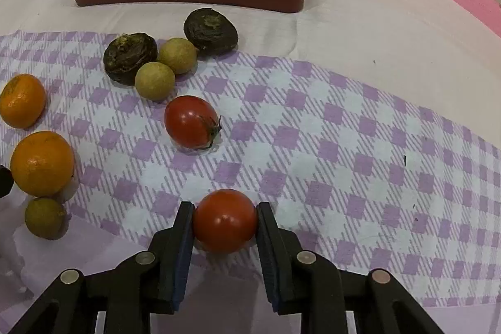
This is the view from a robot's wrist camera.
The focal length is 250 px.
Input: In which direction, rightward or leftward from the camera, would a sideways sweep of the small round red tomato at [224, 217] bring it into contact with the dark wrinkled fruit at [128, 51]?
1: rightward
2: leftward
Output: 2: leftward
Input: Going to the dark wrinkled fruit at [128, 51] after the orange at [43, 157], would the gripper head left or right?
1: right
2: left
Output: 1: right
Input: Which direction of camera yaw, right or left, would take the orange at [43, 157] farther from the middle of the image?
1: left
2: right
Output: 2: right
